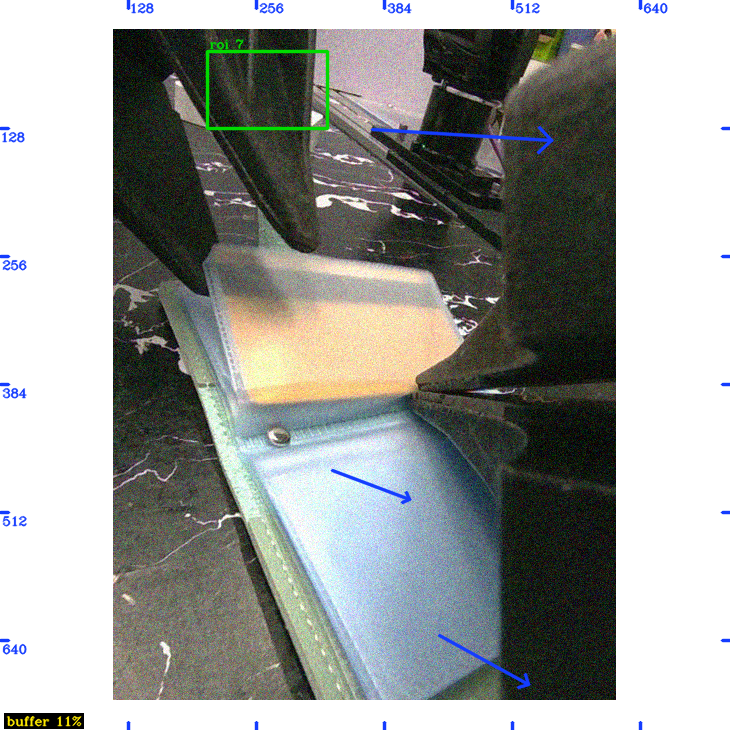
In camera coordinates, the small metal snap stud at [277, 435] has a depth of 118 millimetres.
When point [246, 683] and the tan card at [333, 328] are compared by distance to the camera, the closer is point [246, 683].
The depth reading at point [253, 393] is 117 millimetres.
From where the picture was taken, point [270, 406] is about 117 millimetres away.
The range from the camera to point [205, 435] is 119 millimetres.
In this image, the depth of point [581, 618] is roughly 29 millimetres.
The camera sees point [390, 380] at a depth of 140 millimetres.
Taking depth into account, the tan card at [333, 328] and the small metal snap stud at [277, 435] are 44 millimetres apart.
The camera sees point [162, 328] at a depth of 149 millimetres.
